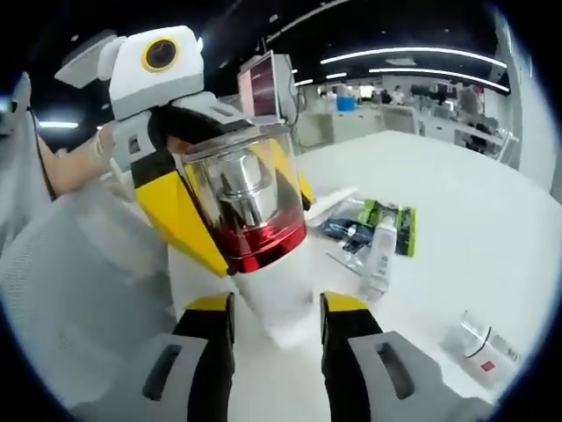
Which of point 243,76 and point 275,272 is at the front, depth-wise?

point 275,272

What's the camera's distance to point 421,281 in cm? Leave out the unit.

15.0

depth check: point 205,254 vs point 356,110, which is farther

point 356,110

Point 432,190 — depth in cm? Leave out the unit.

29.2

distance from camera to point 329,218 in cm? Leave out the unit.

27.5

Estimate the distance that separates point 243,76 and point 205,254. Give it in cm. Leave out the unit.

82.2

